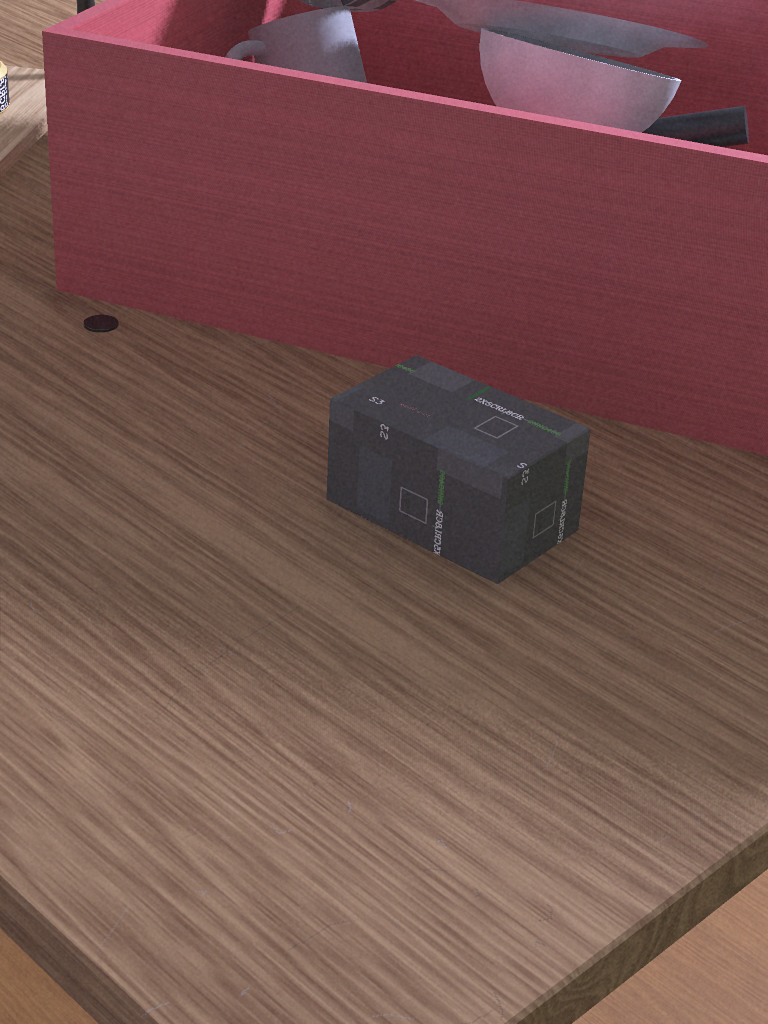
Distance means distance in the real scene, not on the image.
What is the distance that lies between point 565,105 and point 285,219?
196 millimetres

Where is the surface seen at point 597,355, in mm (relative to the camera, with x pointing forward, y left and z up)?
(1018, -123, 90)

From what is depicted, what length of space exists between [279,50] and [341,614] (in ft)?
1.68

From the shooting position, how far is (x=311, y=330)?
3.563 ft

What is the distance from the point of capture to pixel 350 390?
0.92 meters

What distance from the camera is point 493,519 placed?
86.6cm

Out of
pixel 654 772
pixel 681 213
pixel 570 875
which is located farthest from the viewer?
pixel 681 213

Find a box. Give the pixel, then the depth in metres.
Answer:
(456, 466), 0.869 metres

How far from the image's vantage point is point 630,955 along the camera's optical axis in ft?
2.27

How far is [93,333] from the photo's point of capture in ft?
3.60

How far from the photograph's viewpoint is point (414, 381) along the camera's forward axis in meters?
0.93

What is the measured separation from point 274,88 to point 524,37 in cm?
25.5

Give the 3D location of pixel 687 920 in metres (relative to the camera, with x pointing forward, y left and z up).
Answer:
(0.719, -0.123, -0.166)

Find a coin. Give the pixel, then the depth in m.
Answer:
[100,323], 1.106 m

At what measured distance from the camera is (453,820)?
734mm

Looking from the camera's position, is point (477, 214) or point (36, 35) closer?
point (477, 214)

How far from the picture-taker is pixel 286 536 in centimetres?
91.2

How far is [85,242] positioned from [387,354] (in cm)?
21.1

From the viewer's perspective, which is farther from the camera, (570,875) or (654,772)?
(654,772)
